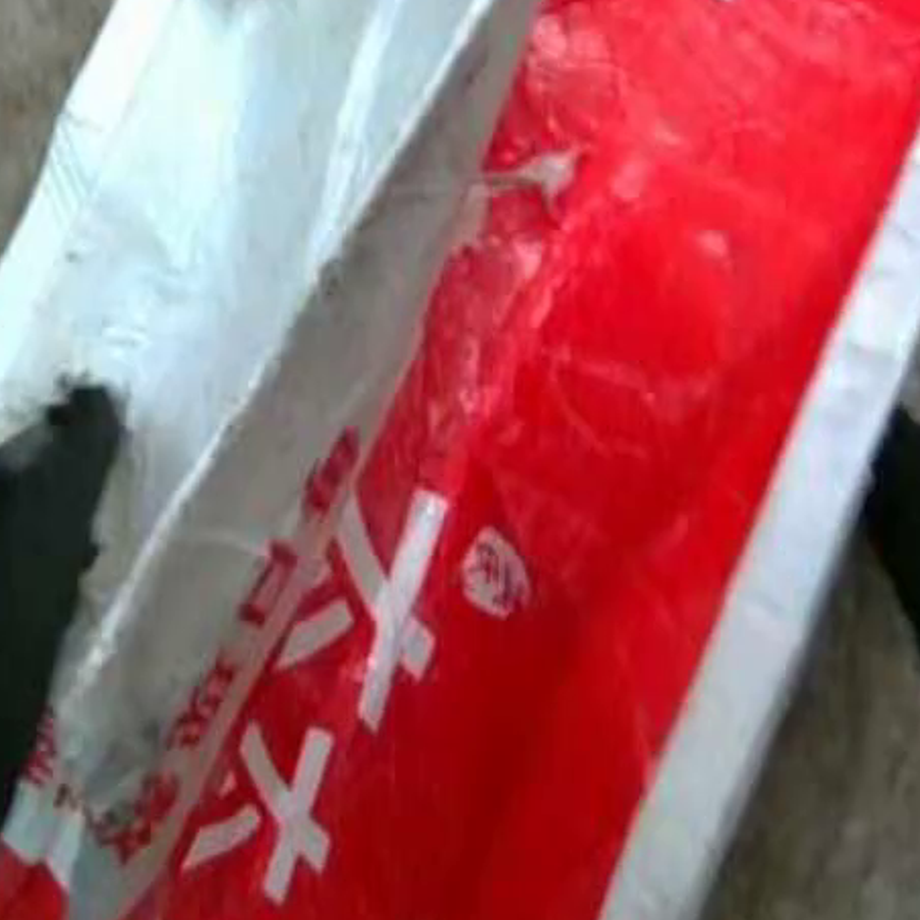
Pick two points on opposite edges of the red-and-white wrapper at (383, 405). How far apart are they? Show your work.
Actual size ≈ 9.3 cm
Edge pixels: (0, 263), (830, 571)
Size in pixels = √((830 − 0)² + (571 − 263)²) = 885 px
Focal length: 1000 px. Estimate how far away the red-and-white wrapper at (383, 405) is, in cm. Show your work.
Depth = focal length × actual size / size in pixels = 1000 × 9.3 / 885 = 10.5 cm
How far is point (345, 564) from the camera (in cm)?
10.1
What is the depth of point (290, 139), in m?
0.106
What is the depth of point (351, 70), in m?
0.103
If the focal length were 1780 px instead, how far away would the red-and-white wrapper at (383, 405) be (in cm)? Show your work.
Depth = focal length × actual size / size in pixels = 1780 × 9.3 / 885 = 18.7 cm
